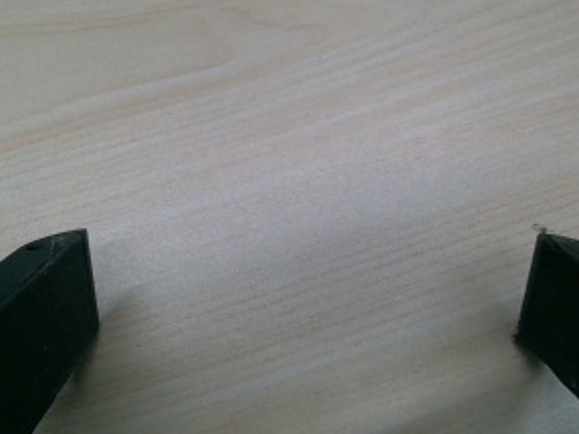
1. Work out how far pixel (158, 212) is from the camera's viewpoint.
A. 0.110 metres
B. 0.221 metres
A
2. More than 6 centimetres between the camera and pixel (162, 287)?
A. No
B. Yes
B
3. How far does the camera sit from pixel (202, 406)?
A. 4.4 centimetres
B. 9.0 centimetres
B
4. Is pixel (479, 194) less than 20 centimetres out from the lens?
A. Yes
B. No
A
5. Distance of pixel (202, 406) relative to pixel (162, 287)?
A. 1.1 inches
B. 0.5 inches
A
